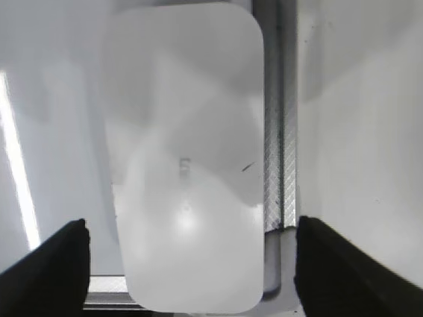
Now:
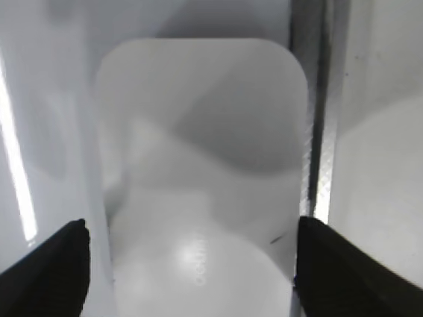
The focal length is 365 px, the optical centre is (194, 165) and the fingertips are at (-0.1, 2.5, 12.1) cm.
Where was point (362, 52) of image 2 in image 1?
[316, 22]
